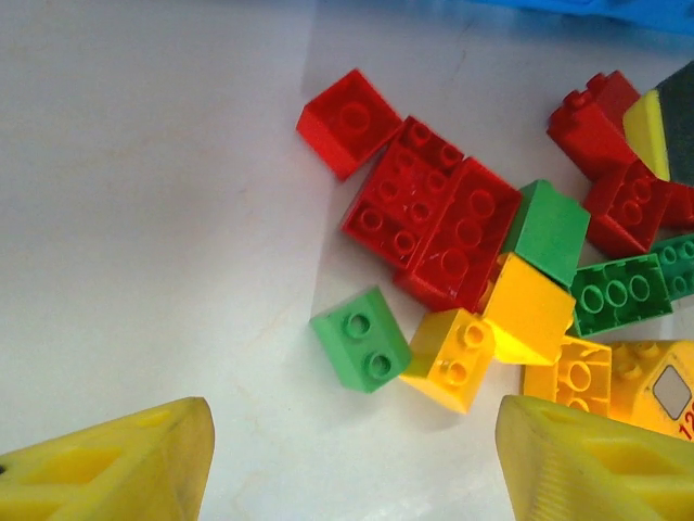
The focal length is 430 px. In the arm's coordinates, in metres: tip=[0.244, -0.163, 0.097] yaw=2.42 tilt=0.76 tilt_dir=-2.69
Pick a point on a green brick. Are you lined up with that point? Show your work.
Green brick: at (618, 293)
Going straight down, the gripper lands at: (285, 396)
Gap right in the picture ≈ 0.158 m
Gap up in the picture ≈ 0.043 m
Picture right, in the arm's axes = (cos(yaw), sin(yaw)) = (cos(2.42), sin(2.42)) = (-0.751, 0.661)
Picture up, in the arm's axes = (-sin(yaw), cos(yaw)) = (-0.661, -0.751)
Move = gap right × picture right + gap up × picture up = 0.158 × (-0.751, 0.661) + 0.043 × (-0.661, -0.751) = (-0.147, 0.072) m
New position = tip + move = (0.244, -0.163) + (-0.147, 0.072) = (0.097, -0.091) m
Distance to move = √((-0.147)² + 0.072²) = 0.164 m
Lined up (within 0.02 m)? 0.164 ≥ 0.02, so no
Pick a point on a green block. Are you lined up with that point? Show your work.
Green block: at (364, 344)
Going straight down, the gripper lands at: (285, 396)
Gap right in the picture ≈ 0.022 m
Gap up in the picture ≈ 0.018 m
Picture right, in the arm's axes = (cos(yaw), sin(yaw)) = (cos(2.42), sin(2.42)) = (-0.751, 0.661)
Picture up, in the arm's axes = (-sin(yaw), cos(yaw)) = (-0.661, -0.751)
Move = gap right × picture right + gap up × picture up = 0.022 × (-0.751, 0.661) + 0.018 × (-0.661, -0.751) = (-0.028, 0.001) m
New position = tip + move = (0.244, -0.163) + (-0.028, 0.001) = (0.216, -0.162) m
Distance to move = √((-0.028)² + 0.001²) = 0.028 m
Lined up (within 0.02 m)? 0.028 ≥ 0.02, so no
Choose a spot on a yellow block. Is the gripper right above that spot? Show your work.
Yellow block: at (451, 344)
Going straight down, the gripper lands at: (285, 396)
Gap right in the picture ≈ 0.057 m
Gap up in the picture ≈ 0.018 m
Picture right, in the arm's axes = (cos(yaw), sin(yaw)) = (cos(2.42), sin(2.42)) = (-0.751, 0.661)
Picture up, in the arm's axes = (-sin(yaw), cos(yaw)) = (-0.661, -0.751)
Move = gap right × picture right + gap up × picture up = 0.057 × (-0.751, 0.661) + 0.018 × (-0.661, -0.751) = (-0.055, 0.024) m
New position = tip + move = (0.244, -0.163) + (-0.055, 0.024) = (0.189, -0.139) m
Distance to move = √((-0.055)² + 0.024²) = 0.060 m
Lined up (within 0.02 m)? 0.060 ≥ 0.02, so no
